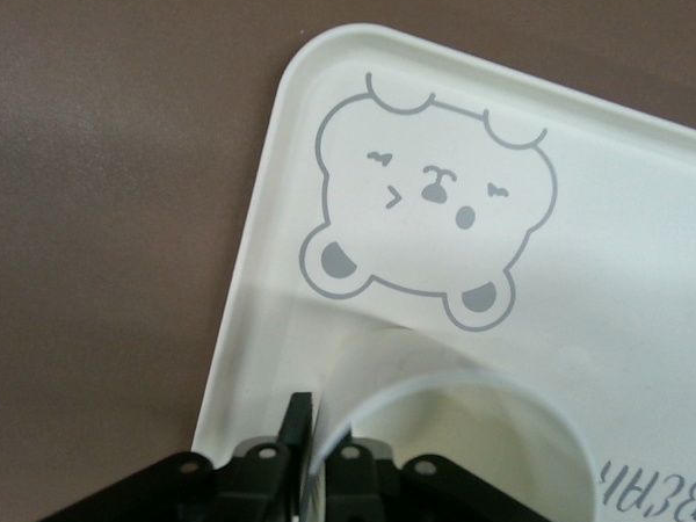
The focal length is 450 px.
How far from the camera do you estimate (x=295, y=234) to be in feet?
0.595

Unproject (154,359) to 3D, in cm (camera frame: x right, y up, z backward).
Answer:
(-8.0, -4.0, -18.4)

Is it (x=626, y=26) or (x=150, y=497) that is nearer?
(x=150, y=497)

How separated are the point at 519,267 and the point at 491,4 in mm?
109

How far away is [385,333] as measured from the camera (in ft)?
0.618

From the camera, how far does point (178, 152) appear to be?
177mm

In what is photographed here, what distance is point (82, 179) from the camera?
0.174 m

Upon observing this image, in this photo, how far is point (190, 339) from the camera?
0.185 meters

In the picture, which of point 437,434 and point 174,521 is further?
point 437,434

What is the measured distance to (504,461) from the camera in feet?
0.591

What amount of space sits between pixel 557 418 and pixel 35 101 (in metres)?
0.253

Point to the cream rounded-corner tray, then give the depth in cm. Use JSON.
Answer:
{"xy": [622, 216], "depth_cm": 19.6}

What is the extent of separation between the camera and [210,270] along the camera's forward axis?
0.183 metres

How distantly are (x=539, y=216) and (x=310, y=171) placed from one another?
3.91 inches

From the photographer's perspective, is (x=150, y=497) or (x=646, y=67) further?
(x=646, y=67)

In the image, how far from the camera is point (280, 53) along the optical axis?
177 millimetres

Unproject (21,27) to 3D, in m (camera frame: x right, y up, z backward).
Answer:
(-0.121, 0.087, -0.167)

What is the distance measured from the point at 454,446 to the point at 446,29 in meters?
0.174
